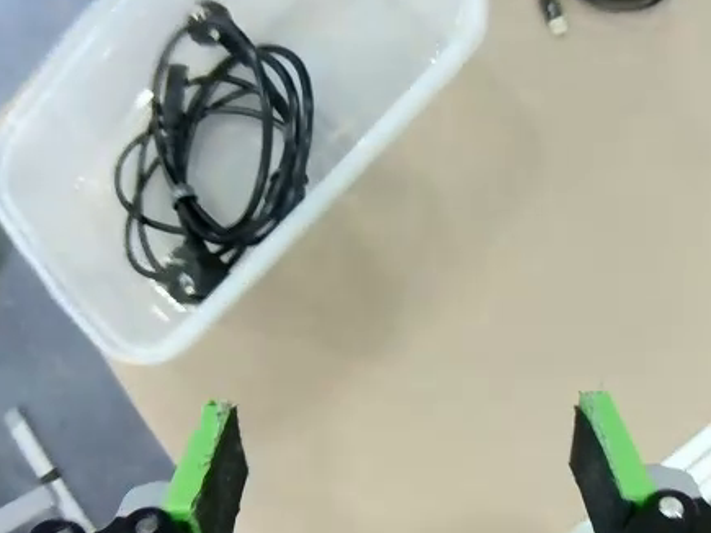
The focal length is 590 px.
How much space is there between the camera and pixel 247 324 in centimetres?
45.6

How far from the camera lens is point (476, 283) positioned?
437 mm

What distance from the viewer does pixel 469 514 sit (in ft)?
1.43

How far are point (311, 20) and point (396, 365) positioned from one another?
0.28 metres

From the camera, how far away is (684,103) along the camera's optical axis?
41.8 centimetres

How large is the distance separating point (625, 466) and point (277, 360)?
369 mm

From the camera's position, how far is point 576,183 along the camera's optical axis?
428mm

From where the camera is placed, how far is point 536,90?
43.2 cm

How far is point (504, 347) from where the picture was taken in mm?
434

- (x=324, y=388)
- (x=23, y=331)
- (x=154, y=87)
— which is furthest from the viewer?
(x=23, y=331)

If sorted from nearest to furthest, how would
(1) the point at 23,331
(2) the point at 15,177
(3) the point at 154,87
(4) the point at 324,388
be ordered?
(2) the point at 15,177 → (3) the point at 154,87 → (4) the point at 324,388 → (1) the point at 23,331

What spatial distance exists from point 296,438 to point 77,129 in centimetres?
29.5

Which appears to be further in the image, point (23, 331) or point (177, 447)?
point (23, 331)

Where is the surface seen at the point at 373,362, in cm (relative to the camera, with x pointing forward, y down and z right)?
(44.5, 7.2, 1.3)

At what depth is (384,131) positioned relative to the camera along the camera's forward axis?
33.6 centimetres

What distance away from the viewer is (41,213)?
15.71 inches

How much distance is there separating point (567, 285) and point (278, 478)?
273 mm

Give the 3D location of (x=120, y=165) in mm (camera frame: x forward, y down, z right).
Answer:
(448, -80, -191)

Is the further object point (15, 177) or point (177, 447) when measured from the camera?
point (177, 447)

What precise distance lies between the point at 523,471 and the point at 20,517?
1298mm

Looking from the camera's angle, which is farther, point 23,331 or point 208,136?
point 23,331

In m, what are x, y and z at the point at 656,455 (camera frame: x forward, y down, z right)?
(0.418, 0.155, 0.240)

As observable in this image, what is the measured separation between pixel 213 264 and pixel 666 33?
404 millimetres
